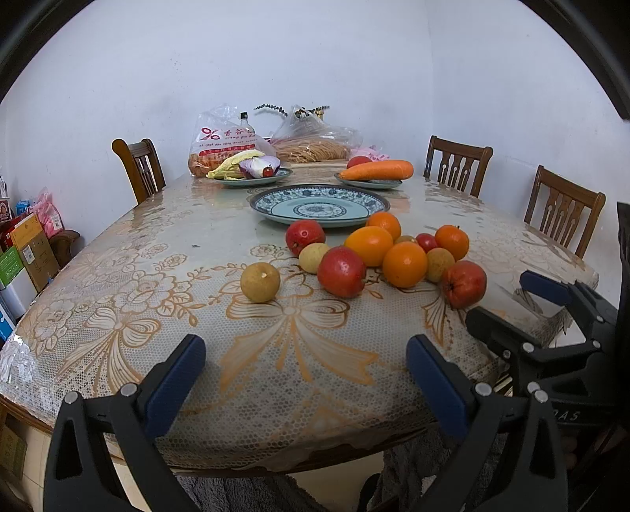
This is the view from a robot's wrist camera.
**What is the true 3D distance from the red apple located at (342, 267) to the carrot located at (386, 169), in mm? Number only.**
382

**Ignore everything else; how wide is the red apple located at (342, 267), in mm? Number only.**
29

